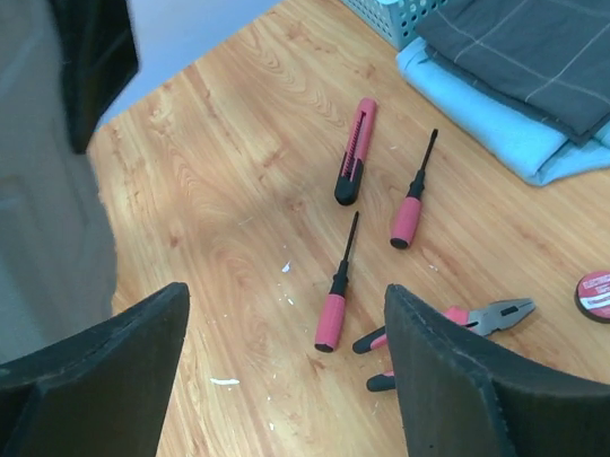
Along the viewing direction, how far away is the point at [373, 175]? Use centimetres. The point at [373, 175] sits about 51.8 cm away.
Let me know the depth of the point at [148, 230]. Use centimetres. About 60.7 cm.
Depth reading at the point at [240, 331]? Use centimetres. 47.5 cm or so.
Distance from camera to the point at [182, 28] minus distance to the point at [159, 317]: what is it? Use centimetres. My estimate is 67.2 cm.
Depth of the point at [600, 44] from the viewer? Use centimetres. Somewhere near 43.3 cm.
